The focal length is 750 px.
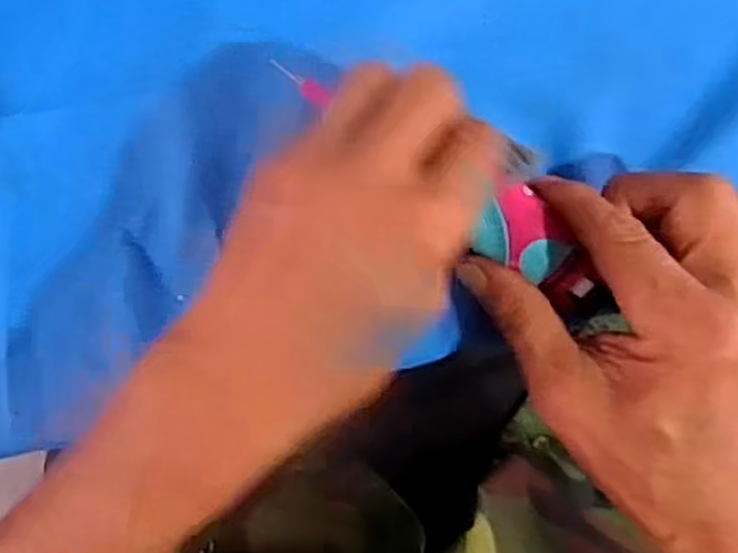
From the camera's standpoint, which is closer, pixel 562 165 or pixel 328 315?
pixel 328 315

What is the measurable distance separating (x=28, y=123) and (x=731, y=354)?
0.30m

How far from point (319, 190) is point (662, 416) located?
0.15m

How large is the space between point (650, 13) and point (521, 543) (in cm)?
27.6

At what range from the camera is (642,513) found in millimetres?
321

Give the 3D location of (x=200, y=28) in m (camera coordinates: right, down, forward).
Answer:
(-0.080, -0.119, 0.342)

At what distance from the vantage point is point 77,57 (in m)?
0.34

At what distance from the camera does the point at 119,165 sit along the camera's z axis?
13.29 inches

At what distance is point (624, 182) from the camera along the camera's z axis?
335 mm

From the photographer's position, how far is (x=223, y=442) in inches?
10.18

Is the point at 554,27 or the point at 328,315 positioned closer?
the point at 328,315

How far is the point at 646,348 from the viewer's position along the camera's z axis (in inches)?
11.95

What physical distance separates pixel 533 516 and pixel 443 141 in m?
0.27

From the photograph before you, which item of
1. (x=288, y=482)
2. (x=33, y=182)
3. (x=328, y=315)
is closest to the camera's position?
(x=328, y=315)

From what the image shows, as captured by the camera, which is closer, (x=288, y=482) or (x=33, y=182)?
(x=33, y=182)

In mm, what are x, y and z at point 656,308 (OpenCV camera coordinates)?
(96, 10, 300)

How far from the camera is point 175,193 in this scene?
1.113ft

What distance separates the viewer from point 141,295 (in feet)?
1.12

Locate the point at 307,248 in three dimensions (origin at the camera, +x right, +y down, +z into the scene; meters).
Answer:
(-0.021, -0.009, 0.238)

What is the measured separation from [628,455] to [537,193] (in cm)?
10.5

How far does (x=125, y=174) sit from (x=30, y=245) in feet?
0.19

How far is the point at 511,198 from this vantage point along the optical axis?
33.1 centimetres

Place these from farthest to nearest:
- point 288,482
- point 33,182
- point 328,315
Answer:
point 288,482 > point 33,182 > point 328,315
